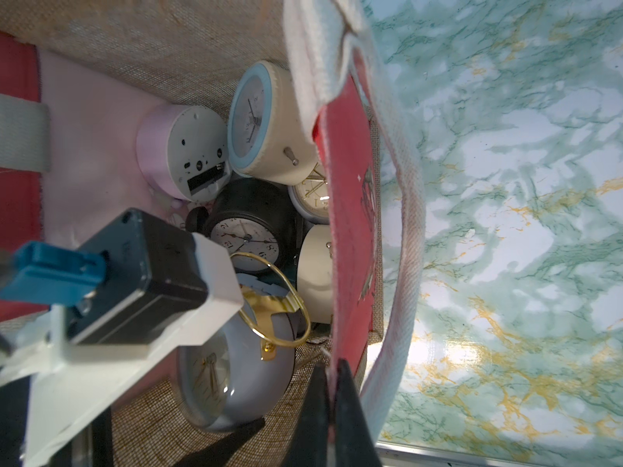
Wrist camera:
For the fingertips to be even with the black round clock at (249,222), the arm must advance 14.9 cm.
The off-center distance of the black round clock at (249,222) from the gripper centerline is 6.0 cm left.
